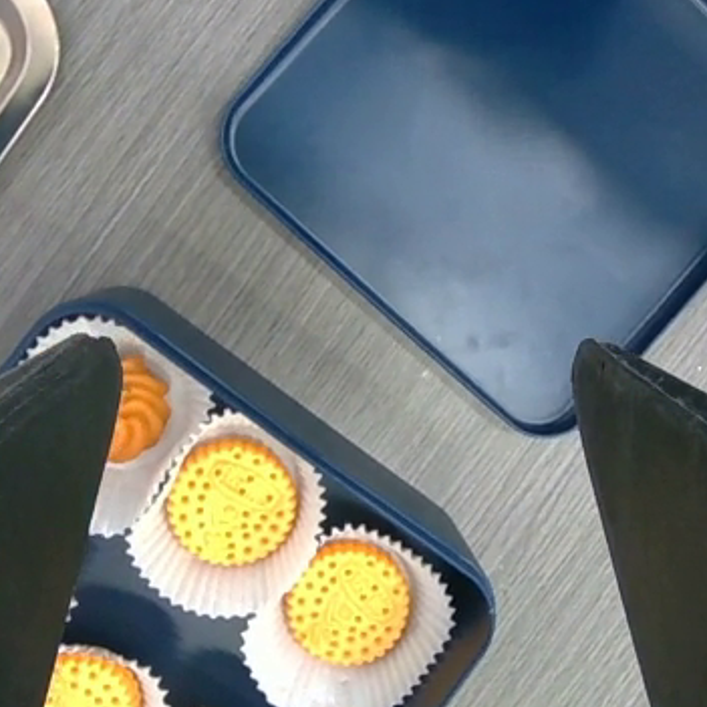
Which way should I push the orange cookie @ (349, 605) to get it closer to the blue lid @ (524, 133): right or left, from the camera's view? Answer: right
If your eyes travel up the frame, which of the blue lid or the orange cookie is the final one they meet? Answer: the blue lid
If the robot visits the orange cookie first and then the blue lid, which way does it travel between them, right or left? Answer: right
